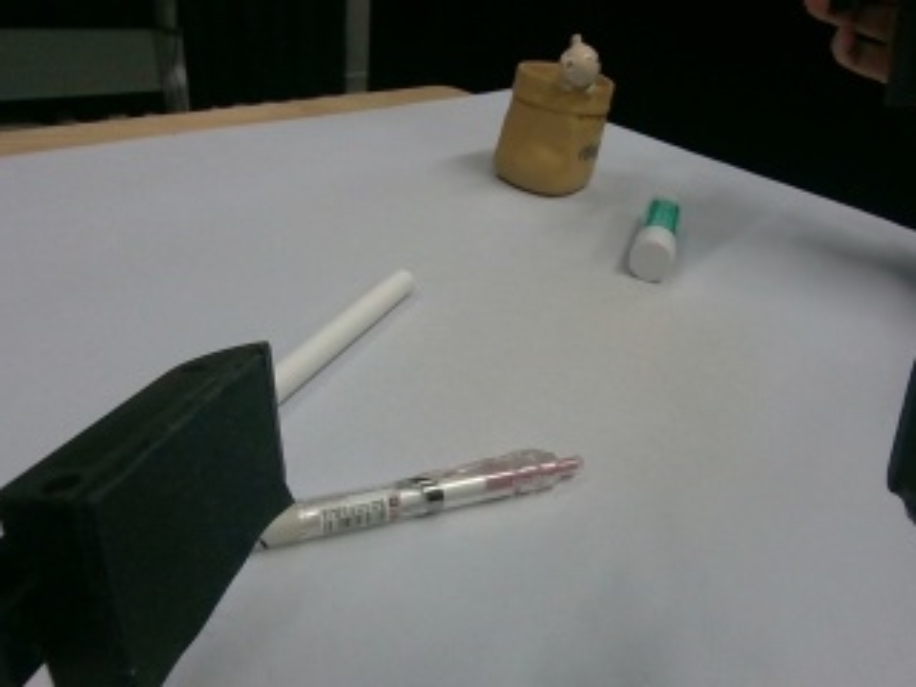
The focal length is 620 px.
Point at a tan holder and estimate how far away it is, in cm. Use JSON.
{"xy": [551, 138], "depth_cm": 43.4}
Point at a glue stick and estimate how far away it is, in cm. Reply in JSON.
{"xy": [654, 244], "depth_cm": 35.9}
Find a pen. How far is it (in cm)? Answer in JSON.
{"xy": [519, 473], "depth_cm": 21.4}
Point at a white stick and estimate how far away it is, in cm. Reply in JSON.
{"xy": [296, 367], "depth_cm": 23.4}
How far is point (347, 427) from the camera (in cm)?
22.5
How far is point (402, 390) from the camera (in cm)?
24.8
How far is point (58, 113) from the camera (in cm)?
161.9
